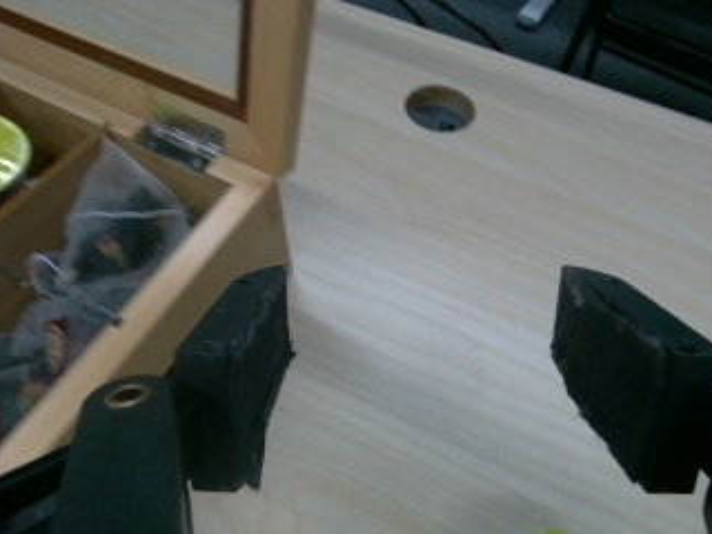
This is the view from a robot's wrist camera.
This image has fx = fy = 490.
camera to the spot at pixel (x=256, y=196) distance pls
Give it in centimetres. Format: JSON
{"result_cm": 19.4}
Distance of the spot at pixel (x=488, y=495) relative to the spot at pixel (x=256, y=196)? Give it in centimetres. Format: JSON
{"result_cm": 15.8}
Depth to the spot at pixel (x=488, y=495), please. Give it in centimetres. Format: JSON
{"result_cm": 20.3}
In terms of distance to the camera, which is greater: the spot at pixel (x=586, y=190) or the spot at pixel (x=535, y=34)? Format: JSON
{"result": "spot at pixel (x=535, y=34)"}
